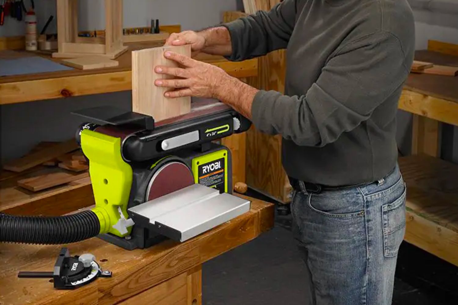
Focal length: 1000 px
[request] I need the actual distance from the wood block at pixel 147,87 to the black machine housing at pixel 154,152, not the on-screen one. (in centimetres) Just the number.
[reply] 19.4
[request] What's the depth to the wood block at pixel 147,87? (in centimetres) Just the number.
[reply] 252.4
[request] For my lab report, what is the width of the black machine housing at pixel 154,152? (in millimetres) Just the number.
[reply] 456
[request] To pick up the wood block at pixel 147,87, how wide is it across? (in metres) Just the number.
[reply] 0.169
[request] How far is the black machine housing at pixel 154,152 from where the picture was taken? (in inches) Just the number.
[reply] 95.4
